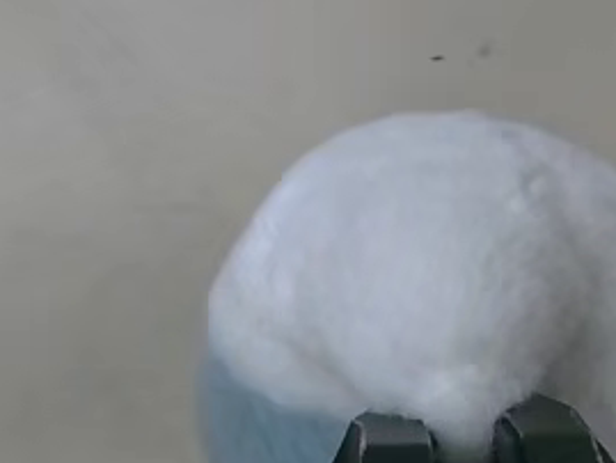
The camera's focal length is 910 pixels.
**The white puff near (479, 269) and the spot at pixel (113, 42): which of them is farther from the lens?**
spot at pixel (113, 42)

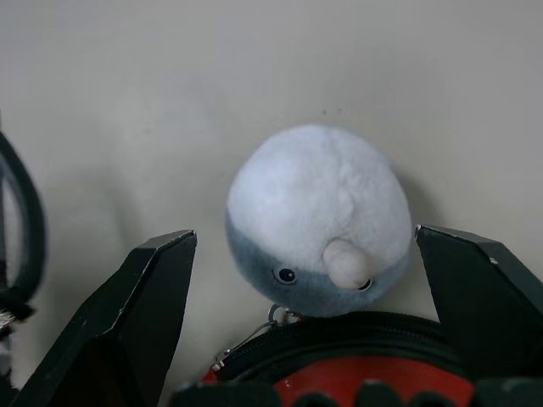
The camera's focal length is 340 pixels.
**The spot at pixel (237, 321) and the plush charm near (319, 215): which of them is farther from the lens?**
spot at pixel (237, 321)

